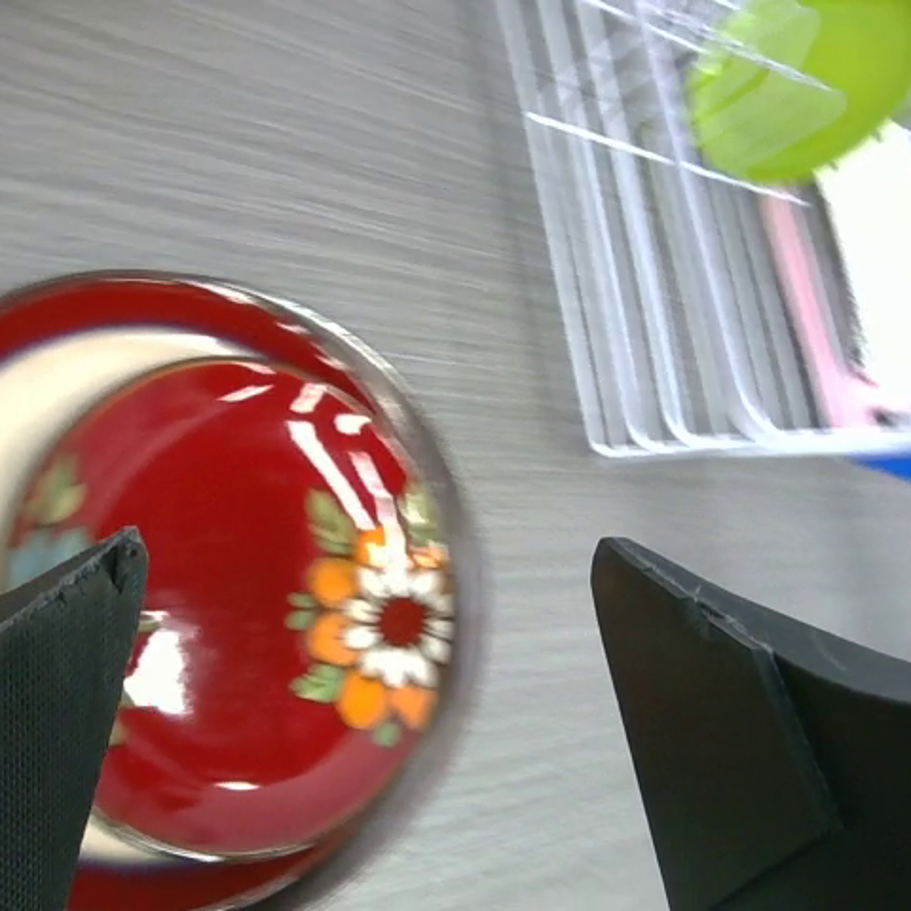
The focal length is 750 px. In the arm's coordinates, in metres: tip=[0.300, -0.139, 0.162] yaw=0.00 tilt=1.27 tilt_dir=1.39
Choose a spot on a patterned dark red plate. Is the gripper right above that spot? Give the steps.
Patterned dark red plate: pixel (257, 608)
Spot straight below the gripper: (210, 618)
Error right in the picture ≈ 0.016 m
Error up in the picture ≈ 0.005 m
Picture right, in the arm's axes = (cos(yaw), sin(yaw)) = (cos(0.00), sin(0.00)) = (1.000, 0.000)
Picture up, in the arm's axes = (-sin(yaw), cos(yaw)) = (0.000, 1.000)
Move = error right · picture right + error up · picture up = 0.016 · (1.000, 0.000) + 0.005 · (0.000, 1.000) = (0.016, 0.005) m
Target = tip + move = (0.300, -0.139) + (0.016, 0.005) = (0.316, -0.134) m
Length of the move = √(0.016² + 0.005²) = 0.017 m
Lined up (within 0.02 m)? 0.017 < 0.02, so yes
